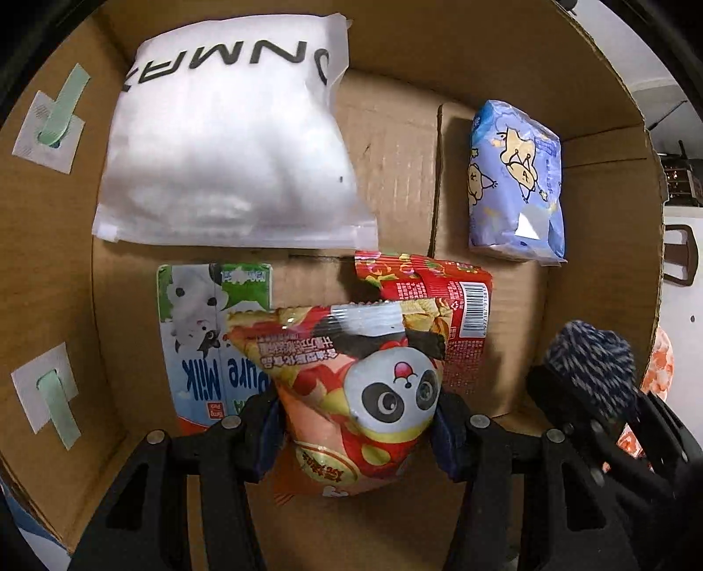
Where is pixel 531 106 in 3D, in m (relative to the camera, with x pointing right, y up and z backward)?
(0.123, 0.133, -0.119)

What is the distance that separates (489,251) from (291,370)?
13.2cm

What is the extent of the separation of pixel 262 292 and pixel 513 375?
203 millimetres

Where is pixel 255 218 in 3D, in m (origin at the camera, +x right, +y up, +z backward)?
(-0.035, 0.028, -0.089)

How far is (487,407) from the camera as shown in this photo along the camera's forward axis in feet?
0.62

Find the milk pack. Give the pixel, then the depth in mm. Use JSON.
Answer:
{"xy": [206, 334], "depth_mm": 93}

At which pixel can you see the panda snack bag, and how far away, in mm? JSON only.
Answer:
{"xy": [352, 386], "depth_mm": 77}

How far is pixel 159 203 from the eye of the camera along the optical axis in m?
0.07

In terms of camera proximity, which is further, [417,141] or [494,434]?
[417,141]

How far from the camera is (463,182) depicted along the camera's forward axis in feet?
0.50

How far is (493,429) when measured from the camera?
7.1 cm

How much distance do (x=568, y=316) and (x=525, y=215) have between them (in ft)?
0.34

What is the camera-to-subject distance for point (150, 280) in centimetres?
11.2

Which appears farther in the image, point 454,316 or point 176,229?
point 454,316

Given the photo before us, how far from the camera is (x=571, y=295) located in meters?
0.16

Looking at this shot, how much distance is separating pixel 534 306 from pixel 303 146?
0.20 metres

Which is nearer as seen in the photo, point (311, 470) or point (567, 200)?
point (311, 470)

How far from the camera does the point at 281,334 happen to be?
76mm

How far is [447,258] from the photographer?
15.7cm
